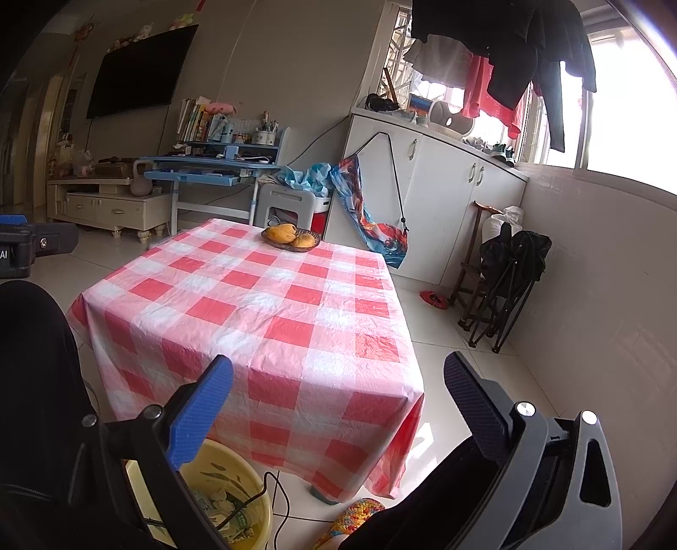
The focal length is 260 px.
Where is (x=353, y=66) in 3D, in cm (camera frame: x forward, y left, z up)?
(122.2, -9.4, 138.2)

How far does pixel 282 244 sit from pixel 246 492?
1.714 feet

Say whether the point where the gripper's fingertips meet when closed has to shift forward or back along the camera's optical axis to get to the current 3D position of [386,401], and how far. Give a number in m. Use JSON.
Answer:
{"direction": "forward", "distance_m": 0.129}

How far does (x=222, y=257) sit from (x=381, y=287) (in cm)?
31.9

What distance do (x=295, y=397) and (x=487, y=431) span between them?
224 mm

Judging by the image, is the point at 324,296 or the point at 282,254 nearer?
the point at 324,296

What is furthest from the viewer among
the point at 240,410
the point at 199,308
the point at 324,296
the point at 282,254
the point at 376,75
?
the point at 376,75

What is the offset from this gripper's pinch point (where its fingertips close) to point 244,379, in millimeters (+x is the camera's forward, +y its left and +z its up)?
(121, 101, -65)

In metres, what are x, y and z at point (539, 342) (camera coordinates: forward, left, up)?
(1.051, -1.062, -0.311)

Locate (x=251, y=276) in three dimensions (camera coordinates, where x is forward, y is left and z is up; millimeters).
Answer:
(427, 149, 13)

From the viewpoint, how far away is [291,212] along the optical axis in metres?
1.36

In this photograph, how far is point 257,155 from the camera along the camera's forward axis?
4.576 feet

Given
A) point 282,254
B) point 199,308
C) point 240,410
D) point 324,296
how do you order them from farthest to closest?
point 282,254 → point 324,296 → point 199,308 → point 240,410

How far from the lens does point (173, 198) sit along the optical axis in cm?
136.5

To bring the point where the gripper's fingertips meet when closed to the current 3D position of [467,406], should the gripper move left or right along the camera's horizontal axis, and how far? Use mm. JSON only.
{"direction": "right", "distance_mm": 49}

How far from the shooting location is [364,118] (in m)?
1.19

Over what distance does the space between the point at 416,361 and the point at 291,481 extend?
435 millimetres

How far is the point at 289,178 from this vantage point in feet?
4.33

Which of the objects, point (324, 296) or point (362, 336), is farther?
point (324, 296)

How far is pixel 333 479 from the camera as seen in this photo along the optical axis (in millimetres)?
324

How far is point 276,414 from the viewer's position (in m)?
0.27

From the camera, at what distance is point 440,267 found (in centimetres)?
154.7

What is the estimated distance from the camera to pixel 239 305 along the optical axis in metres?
0.34

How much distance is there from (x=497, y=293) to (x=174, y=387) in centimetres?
129.3

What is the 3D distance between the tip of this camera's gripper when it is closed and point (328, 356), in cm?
16.8

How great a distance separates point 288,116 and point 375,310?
1.49 m

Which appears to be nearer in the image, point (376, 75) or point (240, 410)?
point (240, 410)
